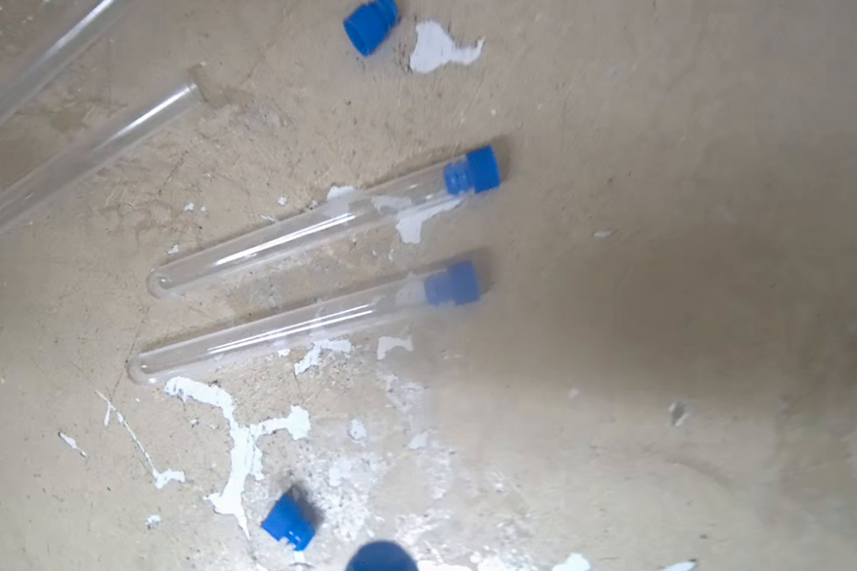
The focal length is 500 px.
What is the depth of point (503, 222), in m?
0.206
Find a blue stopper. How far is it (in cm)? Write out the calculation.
Position in the image: (373, 18)
Opposite edges: (352, 42), (394, 0)
Span in pixels = √((394 − 352)² + (42 − 0)²) = 59 px
Actual span ≈ 2.4 cm
Depth = focal length × actual span ÷ span in pixels = 500 × 2.4 ÷ 59 = 20.3 cm
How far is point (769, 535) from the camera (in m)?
0.184
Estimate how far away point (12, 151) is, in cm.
25.4
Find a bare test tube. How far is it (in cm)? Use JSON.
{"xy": [4, 98], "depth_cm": 25.6}
